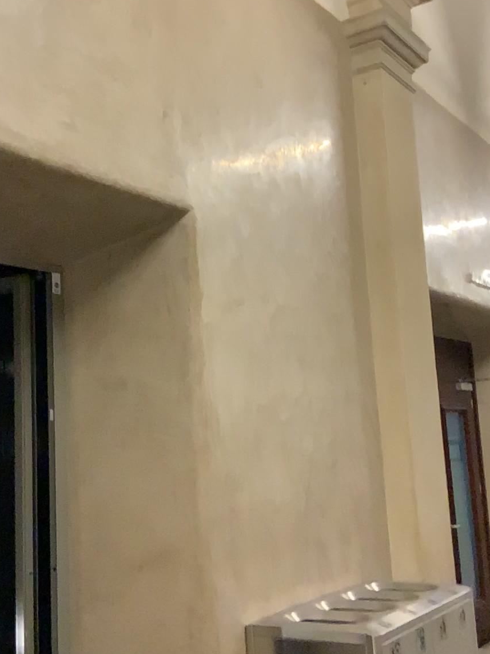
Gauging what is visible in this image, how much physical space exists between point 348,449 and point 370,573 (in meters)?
0.69

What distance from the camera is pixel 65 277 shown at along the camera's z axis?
155 inches

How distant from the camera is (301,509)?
435 centimetres

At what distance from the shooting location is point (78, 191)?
331cm

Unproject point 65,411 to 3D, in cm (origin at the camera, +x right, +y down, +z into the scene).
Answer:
(-77, 36, 388)

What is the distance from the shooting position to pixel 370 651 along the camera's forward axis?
11.6 ft

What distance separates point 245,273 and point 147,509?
1163 millimetres

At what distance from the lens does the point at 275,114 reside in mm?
4619

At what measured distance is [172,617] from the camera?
3660mm

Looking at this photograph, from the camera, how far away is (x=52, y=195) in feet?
10.8

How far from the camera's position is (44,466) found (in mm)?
3831

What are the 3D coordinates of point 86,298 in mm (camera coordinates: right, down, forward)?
(-681, -119, 3897)

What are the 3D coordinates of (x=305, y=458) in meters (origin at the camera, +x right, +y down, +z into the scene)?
(0.29, 0.63, 4.44)

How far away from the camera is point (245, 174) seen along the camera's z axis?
14.1 ft

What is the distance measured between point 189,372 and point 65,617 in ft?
3.71
